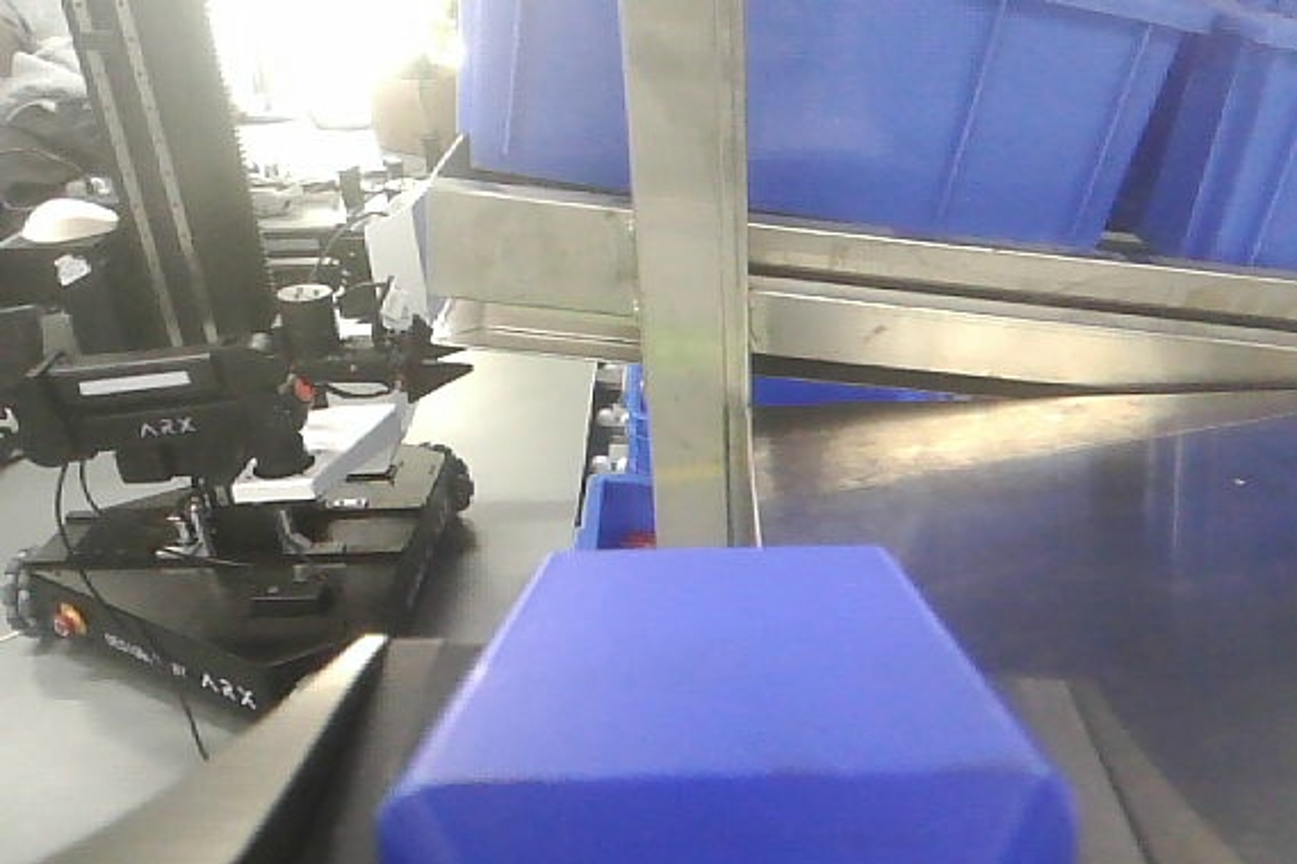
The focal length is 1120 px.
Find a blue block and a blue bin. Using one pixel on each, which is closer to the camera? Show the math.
Blue block: at (757, 830), depth ~ 6.7 cm
Blue bin: at (985, 119), depth ~ 71.4 cm
Comparison: 6.7 < 71.4
Closer: blue block
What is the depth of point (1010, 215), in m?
0.750
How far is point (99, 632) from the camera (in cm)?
151.8
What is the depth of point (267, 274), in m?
1.321
